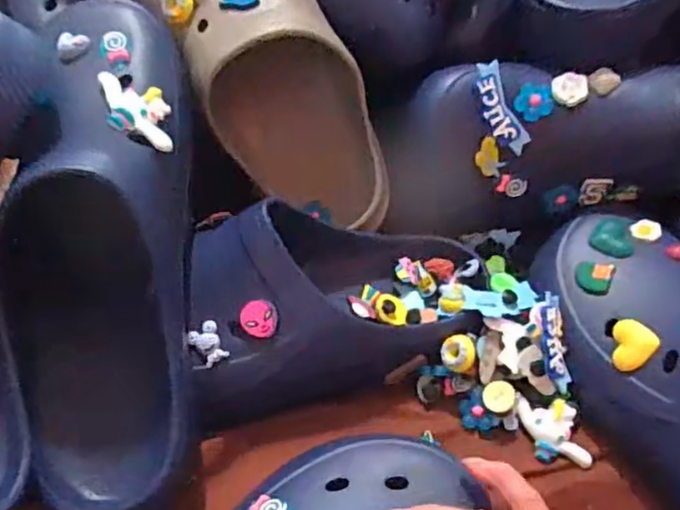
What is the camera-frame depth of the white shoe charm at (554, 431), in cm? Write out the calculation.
Edge pixels: (517, 395), (591, 467)
Physical span across the view ~ 6.9 cm
Span in pixels = sqrt((591 - 517)**2 + (467 - 395)**2) = 103 px
Focal length ~ 640 px
Depth = focal length * physical span / span in pixels = 640 * 6.9 / 103 = 42.9 cm
